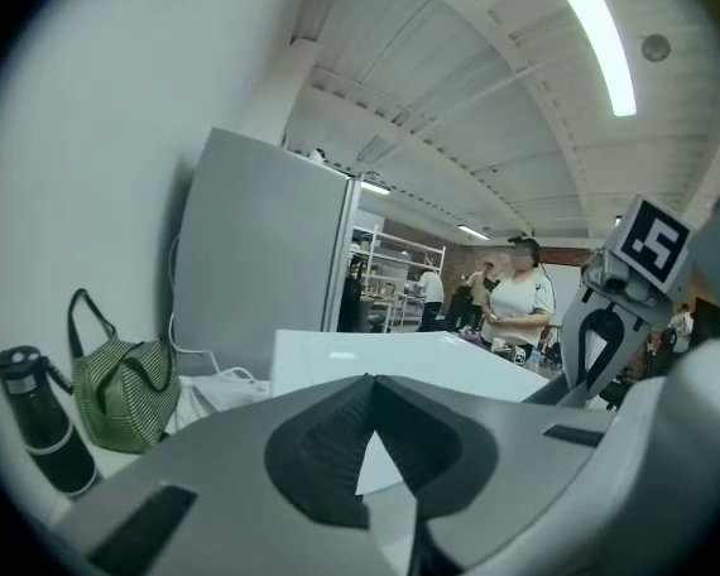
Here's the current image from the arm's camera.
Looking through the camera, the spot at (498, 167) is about 2.28 metres away.
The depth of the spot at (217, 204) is 0.51 metres.
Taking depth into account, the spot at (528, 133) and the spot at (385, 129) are 1.87 metres apart.
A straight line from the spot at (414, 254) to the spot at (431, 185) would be 2.01 metres long.
